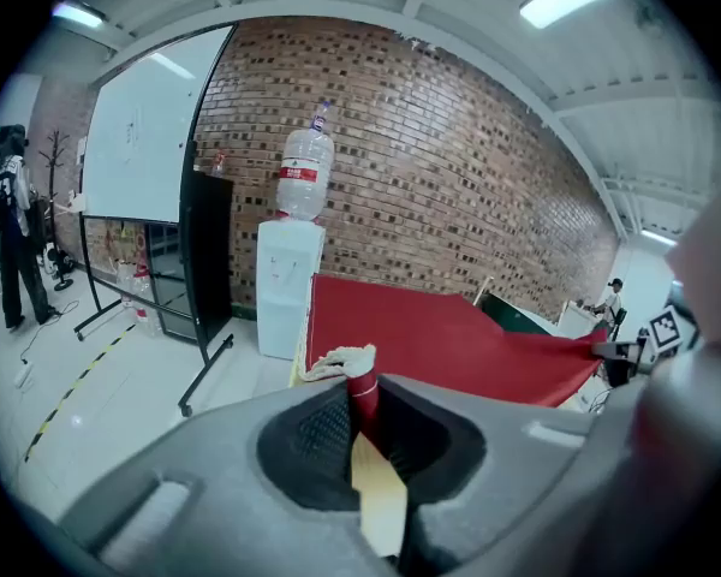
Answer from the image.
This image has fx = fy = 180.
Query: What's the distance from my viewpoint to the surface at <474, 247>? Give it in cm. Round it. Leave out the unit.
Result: 132
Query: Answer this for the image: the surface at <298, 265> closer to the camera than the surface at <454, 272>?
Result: Yes
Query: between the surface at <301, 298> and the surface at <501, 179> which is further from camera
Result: surface at <501, 179>
